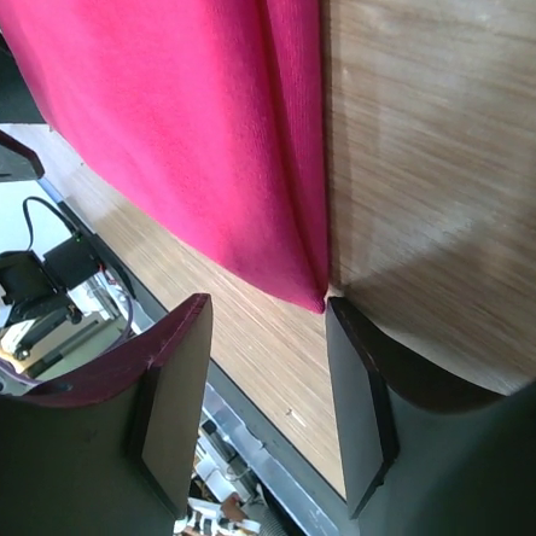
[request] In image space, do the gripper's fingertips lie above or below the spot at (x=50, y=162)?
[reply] In the image, the gripper's fingertips are below the spot at (x=50, y=162).
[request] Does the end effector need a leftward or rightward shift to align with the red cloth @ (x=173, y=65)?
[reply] Should be left.
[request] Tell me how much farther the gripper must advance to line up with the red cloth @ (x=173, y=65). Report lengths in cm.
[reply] About 1.9 centimeters along the axis.
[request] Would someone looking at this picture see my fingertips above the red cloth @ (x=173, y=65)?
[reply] No.
